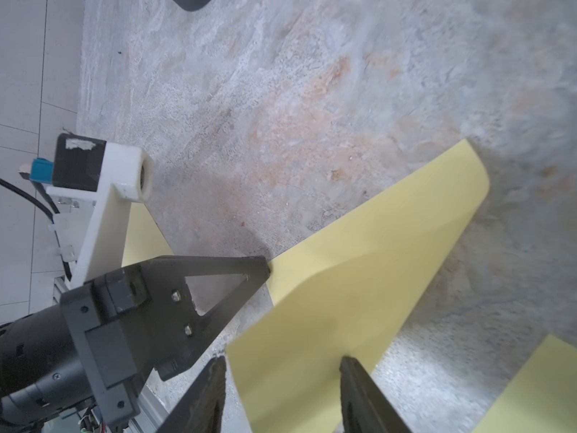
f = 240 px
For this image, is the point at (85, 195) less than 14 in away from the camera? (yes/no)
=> yes
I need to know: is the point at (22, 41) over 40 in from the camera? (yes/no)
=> no
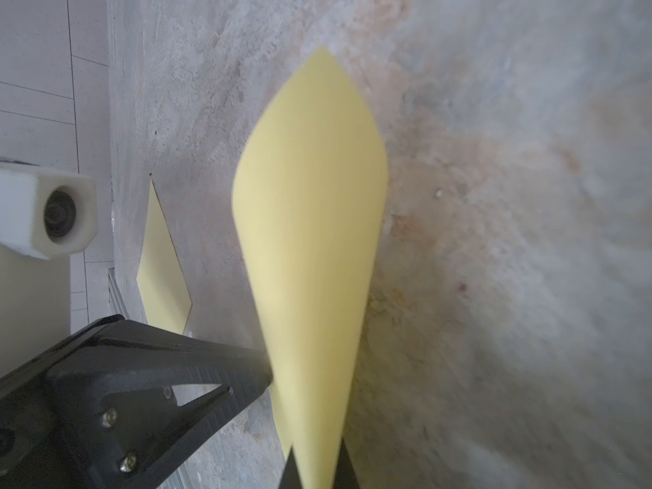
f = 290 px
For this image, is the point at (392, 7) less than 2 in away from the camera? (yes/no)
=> no
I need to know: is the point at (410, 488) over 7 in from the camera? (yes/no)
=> no
